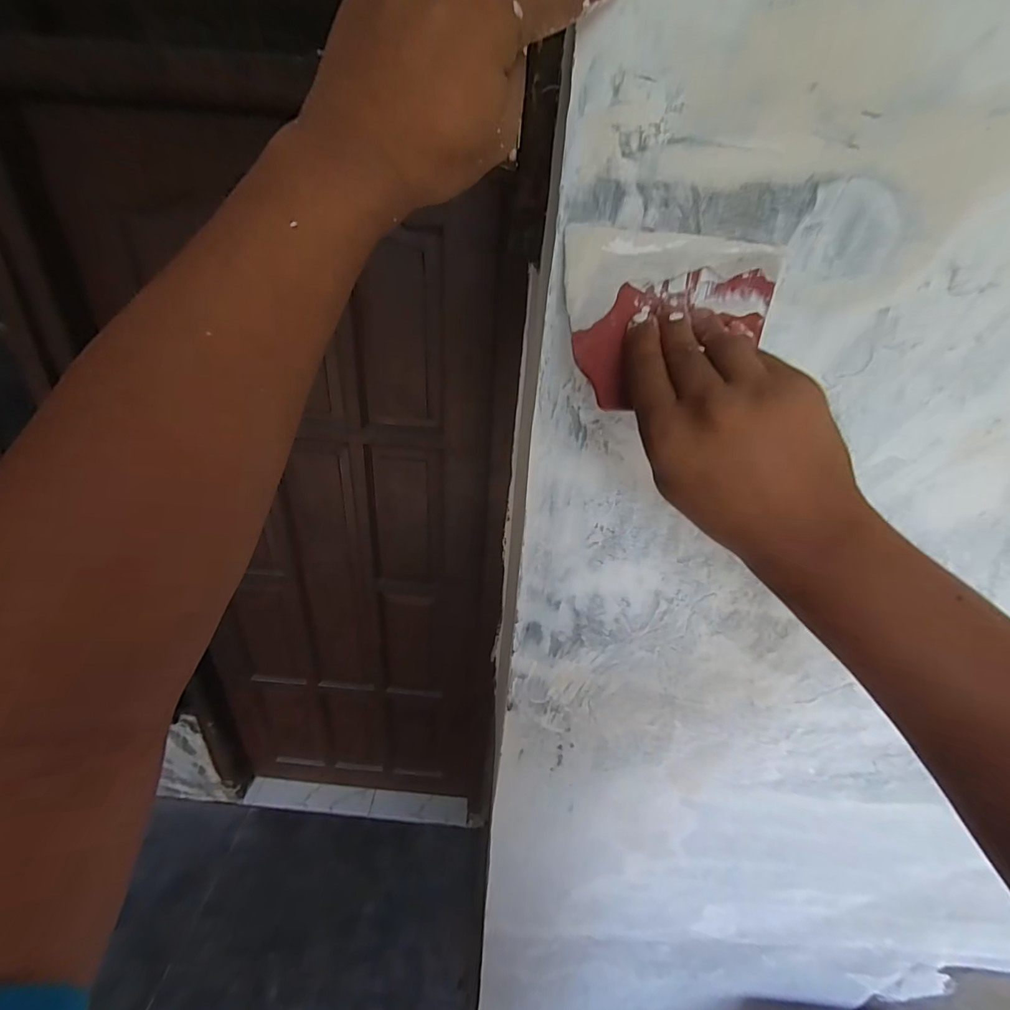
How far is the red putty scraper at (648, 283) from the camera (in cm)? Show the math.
Endpoints: (564, 292), (774, 292)
True size ≈ 12.1 cm
Size in the image = 774 − 564 = 210 px
Focal length ≈ 440 px
Distance = focal length × true size / size in the image = 440 × 12.1 / 210 = 25.4 cm
